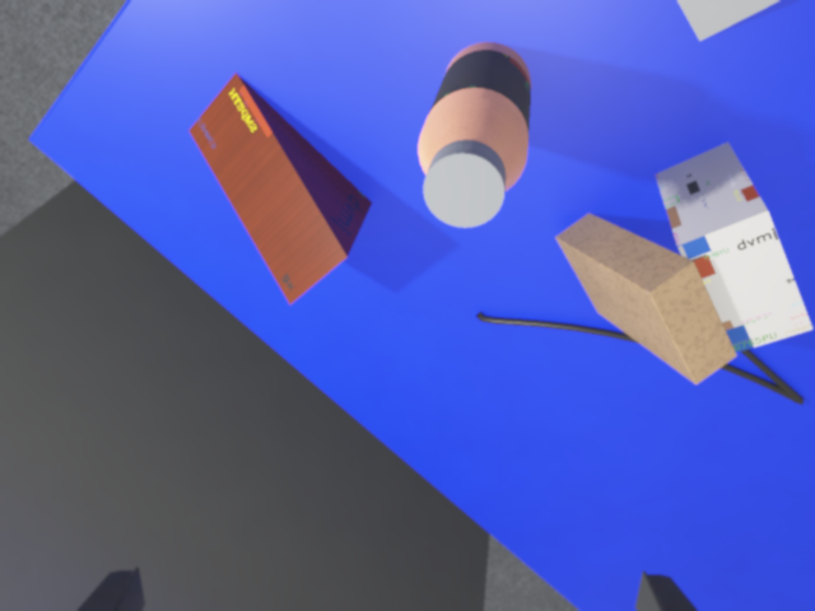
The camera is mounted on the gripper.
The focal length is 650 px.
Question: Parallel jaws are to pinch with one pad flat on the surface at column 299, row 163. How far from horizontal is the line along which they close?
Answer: About 1°

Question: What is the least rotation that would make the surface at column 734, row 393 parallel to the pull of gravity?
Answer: About 90°

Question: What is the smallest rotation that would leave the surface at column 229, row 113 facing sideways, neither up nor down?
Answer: About 59°

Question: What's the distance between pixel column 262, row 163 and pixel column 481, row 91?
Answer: About 14.3 centimeters

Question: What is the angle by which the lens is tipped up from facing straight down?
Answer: About 38°

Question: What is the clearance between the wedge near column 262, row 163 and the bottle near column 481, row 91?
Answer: About 7.2 centimeters

